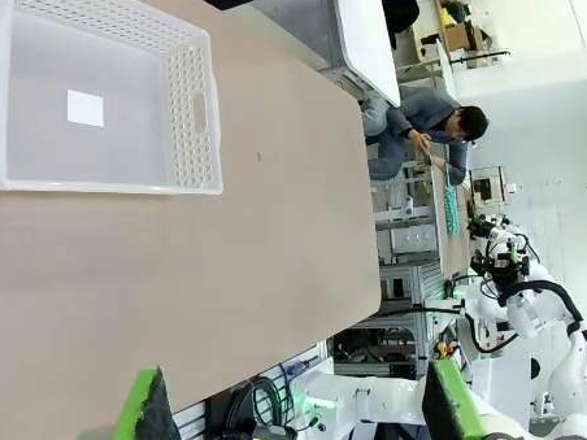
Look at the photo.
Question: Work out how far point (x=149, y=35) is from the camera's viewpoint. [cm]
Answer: 52.6cm

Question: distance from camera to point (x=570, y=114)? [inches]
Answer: 153.8in

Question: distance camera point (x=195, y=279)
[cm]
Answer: 60.4cm

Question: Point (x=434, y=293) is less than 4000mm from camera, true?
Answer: Yes

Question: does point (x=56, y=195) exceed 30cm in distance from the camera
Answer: Yes

